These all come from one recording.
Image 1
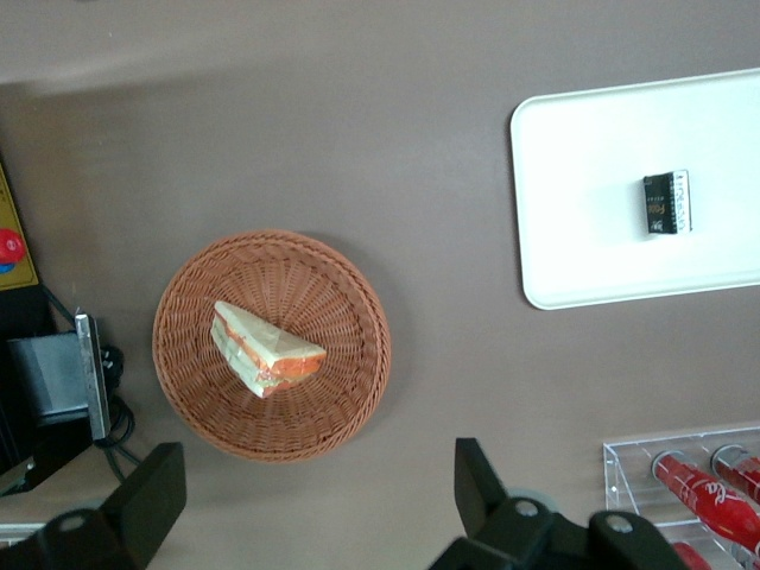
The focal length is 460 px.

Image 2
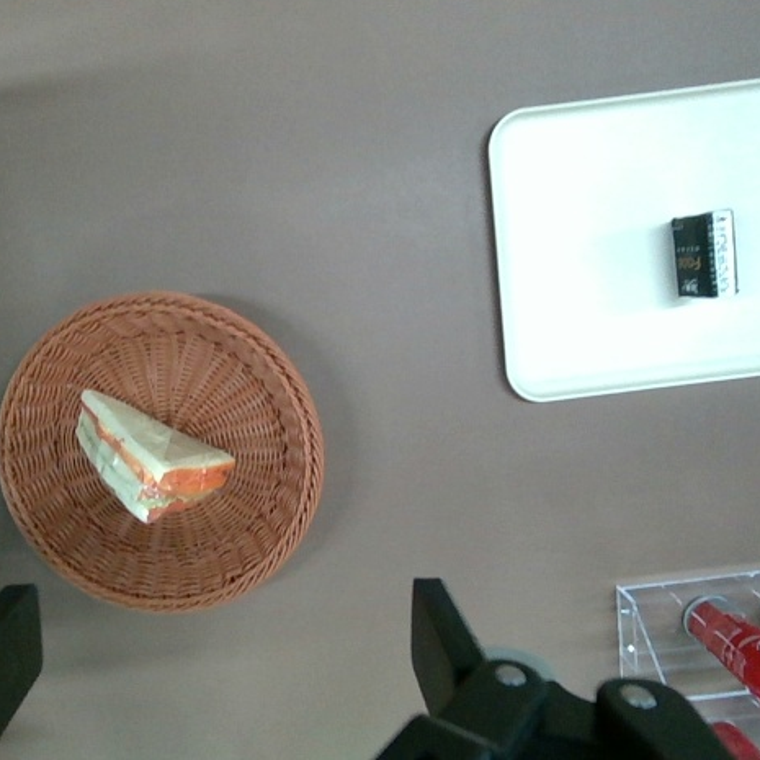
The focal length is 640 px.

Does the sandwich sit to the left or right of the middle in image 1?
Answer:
Left
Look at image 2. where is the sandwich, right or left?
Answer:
Left
